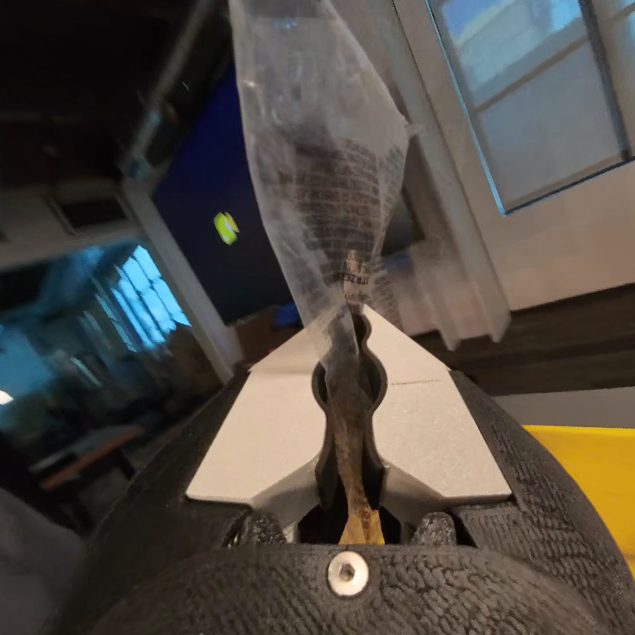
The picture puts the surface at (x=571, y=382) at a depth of 1.45 m.
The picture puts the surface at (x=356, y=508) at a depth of 0.11 m.
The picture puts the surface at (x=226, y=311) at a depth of 2.33 m.
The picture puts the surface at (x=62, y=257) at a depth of 4.24 m.
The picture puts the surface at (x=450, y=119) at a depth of 2.33 m.
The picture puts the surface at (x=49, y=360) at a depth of 4.90 m.
